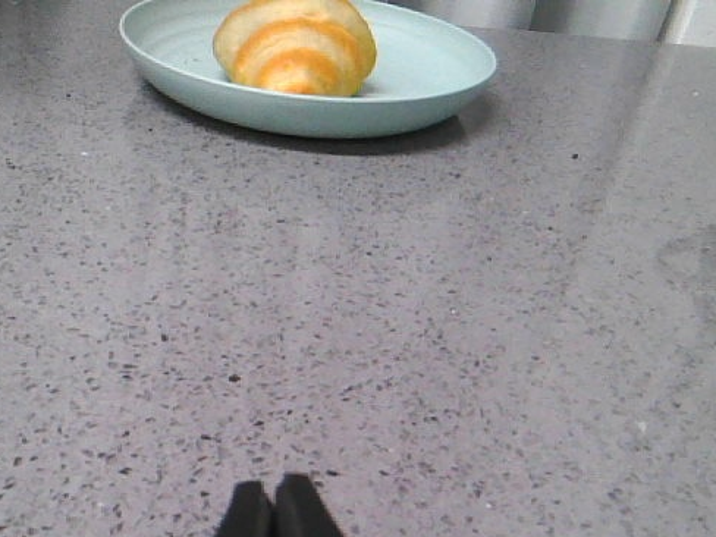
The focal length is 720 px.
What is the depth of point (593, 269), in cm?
27.5
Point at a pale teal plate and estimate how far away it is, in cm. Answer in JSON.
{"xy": [435, 66], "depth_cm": 42.9}
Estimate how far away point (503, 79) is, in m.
0.453
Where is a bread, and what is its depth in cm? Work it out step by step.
Position in the image: (310, 47)
Edges: (213, 48), (376, 48)
Apparent size = 376 - 213 = 163 px
Physical size: about 8.6 cm
Depth = focal length * physical size / apparent size = 720 * 8.6 / 163 = 38.0 cm
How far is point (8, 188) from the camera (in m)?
0.285
